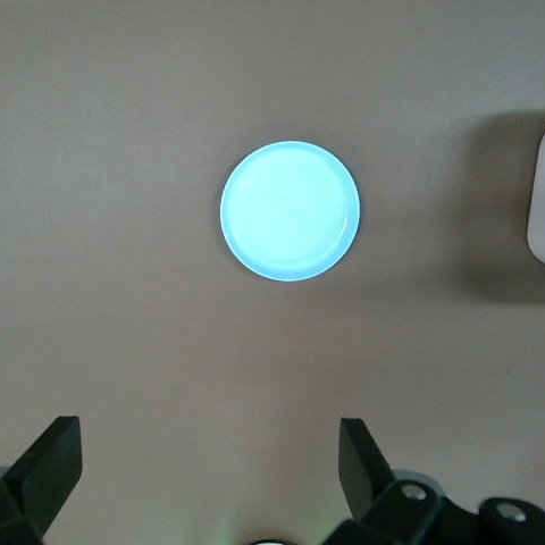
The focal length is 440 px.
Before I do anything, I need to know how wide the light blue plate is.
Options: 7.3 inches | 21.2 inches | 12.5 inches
7.3 inches
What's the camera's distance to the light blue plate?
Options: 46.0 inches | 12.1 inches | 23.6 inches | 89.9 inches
23.6 inches
